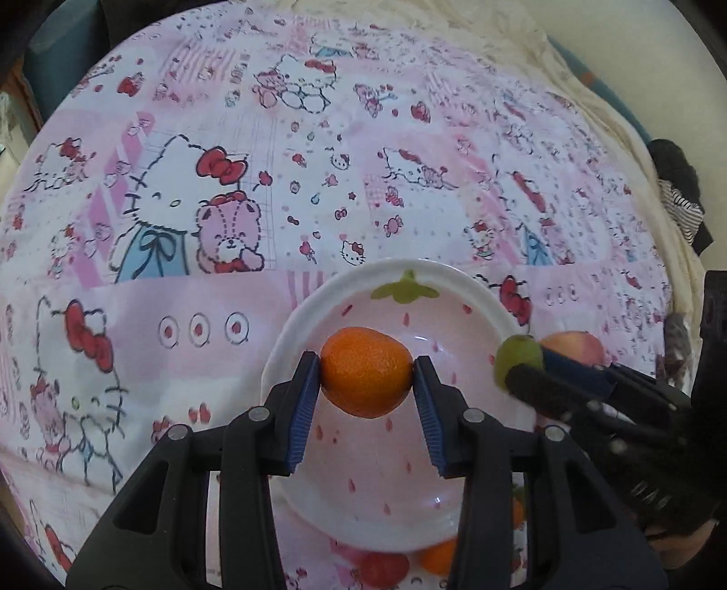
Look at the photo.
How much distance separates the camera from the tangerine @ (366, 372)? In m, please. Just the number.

0.104

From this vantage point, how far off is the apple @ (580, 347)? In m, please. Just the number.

0.168

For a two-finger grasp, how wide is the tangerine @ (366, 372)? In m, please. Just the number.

0.037

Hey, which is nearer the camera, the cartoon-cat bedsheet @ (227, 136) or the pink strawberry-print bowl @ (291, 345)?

pink strawberry-print bowl

